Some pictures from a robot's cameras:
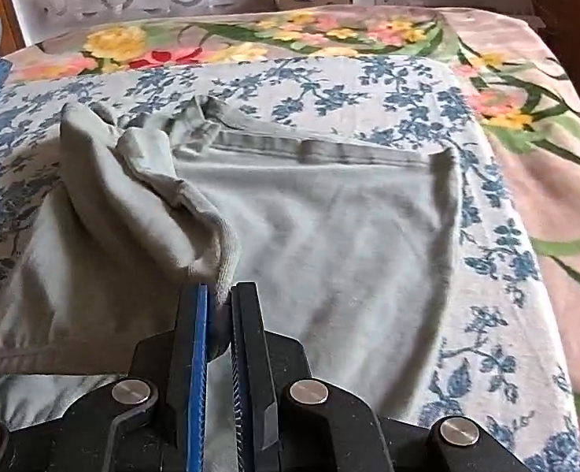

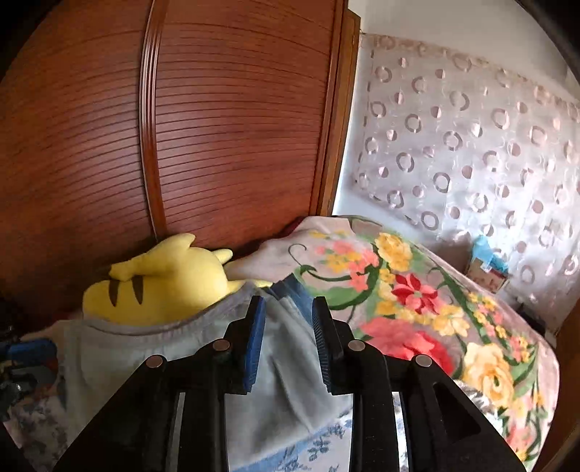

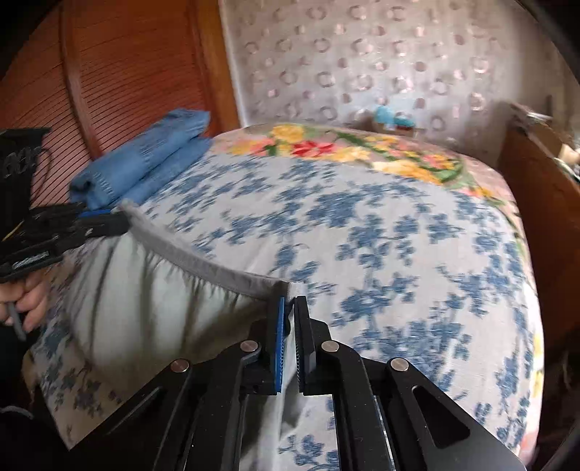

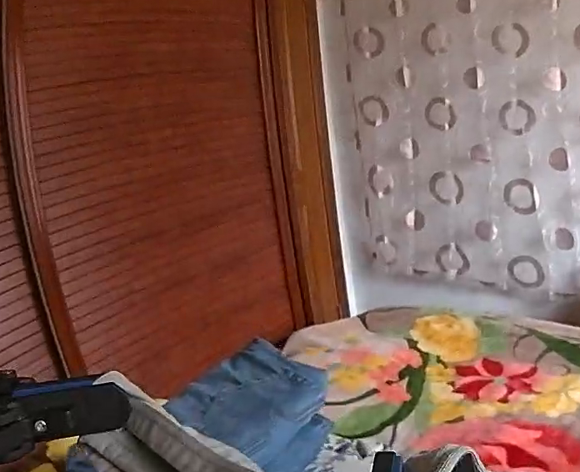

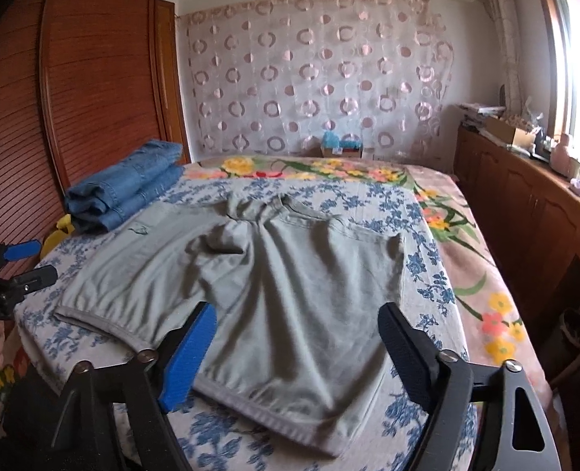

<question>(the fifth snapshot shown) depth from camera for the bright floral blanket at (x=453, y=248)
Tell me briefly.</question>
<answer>It's roughly 0.64 m from the lens.</answer>
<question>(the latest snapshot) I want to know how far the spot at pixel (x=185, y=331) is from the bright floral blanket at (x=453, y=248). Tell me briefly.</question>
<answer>roughly 0.76 m</answer>
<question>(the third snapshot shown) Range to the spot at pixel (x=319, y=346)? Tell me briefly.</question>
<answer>The depth is 0.08 m.</answer>
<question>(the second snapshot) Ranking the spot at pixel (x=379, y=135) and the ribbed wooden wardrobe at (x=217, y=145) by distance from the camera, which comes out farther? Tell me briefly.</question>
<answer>The spot at pixel (x=379, y=135) lies farther out.</answer>
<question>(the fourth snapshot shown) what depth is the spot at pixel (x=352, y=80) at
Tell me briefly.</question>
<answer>Looks like 2.33 m.</answer>
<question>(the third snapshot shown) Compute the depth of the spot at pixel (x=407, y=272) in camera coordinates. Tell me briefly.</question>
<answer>0.17 m, roughly.</answer>
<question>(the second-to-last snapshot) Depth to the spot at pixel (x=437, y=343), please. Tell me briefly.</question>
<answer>1.22 m from the camera.</answer>
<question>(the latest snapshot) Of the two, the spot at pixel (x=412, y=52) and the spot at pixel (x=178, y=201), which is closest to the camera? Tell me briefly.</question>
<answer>That's the spot at pixel (x=178, y=201).</answer>
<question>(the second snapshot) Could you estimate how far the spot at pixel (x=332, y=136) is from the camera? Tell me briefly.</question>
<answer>About 0.98 m.</answer>
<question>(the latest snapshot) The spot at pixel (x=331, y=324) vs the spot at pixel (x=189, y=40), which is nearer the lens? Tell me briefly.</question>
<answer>It's the spot at pixel (x=331, y=324).</answer>
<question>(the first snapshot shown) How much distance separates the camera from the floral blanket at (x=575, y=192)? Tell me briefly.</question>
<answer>Approximately 0.66 m.</answer>
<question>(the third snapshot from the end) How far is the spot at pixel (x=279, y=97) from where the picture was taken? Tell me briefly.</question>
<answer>That's 1.66 m.</answer>
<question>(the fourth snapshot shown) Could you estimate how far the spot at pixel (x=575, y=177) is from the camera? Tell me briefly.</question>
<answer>1.80 m, roughly.</answer>
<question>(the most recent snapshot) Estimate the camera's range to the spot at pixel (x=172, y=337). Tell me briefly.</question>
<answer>That's 0.08 m.</answer>
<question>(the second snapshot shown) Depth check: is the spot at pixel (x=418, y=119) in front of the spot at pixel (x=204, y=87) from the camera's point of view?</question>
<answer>nope</answer>
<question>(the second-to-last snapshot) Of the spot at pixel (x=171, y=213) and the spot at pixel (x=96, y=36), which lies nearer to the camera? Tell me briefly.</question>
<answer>The spot at pixel (x=96, y=36), I think.</answer>
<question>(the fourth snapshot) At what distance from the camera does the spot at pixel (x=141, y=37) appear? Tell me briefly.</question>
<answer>1.01 m from the camera.</answer>
